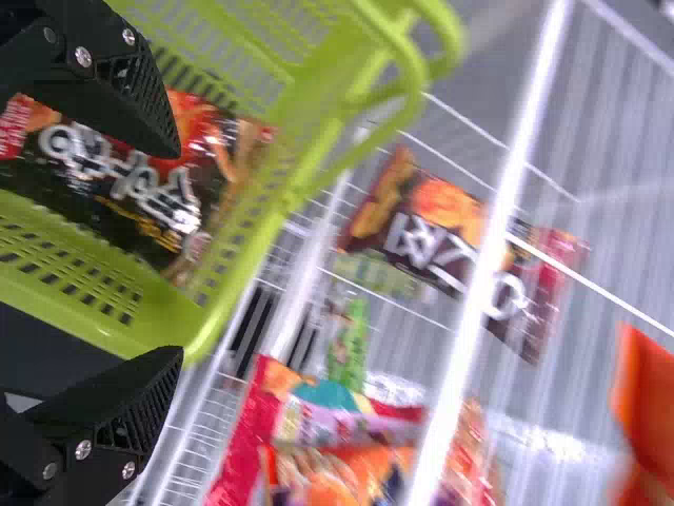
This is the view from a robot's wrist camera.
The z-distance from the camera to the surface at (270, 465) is 33.0 centimeters.
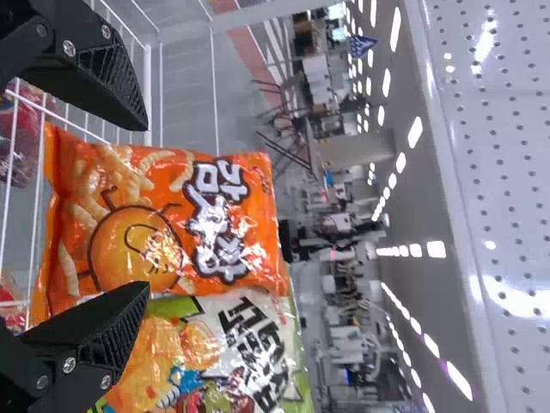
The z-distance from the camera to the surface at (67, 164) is 28.4 centimeters.
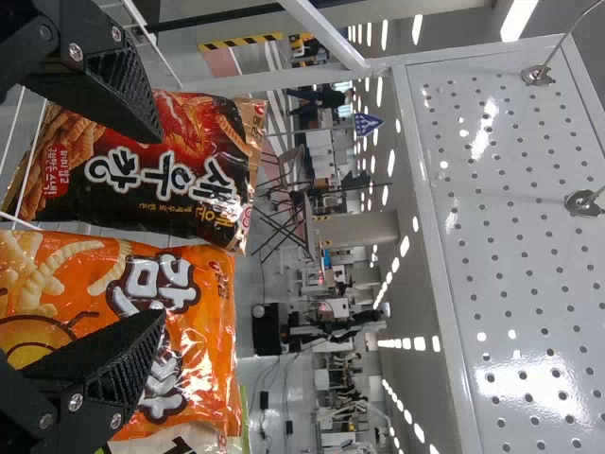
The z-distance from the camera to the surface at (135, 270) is 28.6 centimeters.
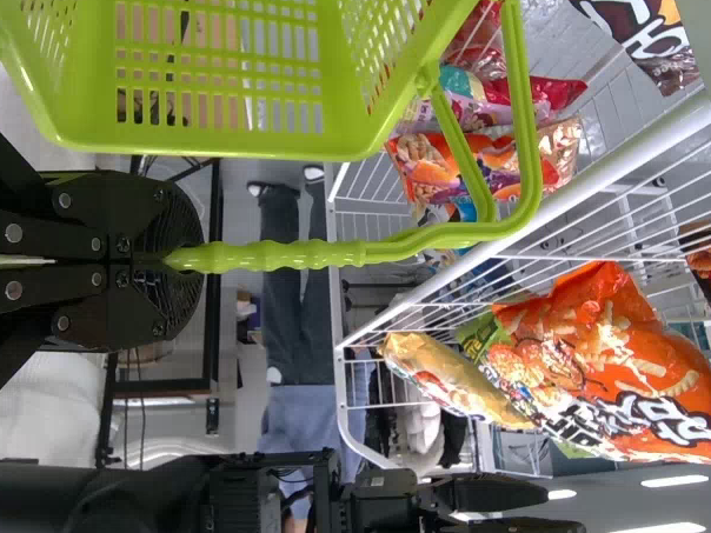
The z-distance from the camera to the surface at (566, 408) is 52.1 centimeters.
